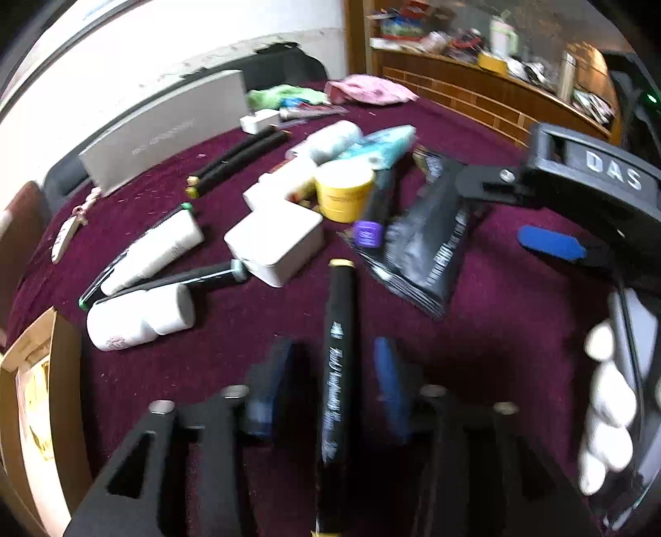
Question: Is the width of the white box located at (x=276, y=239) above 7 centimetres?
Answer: nope

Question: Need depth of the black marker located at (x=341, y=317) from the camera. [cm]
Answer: about 12.7 centimetres

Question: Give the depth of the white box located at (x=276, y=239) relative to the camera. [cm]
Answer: about 14.9 centimetres

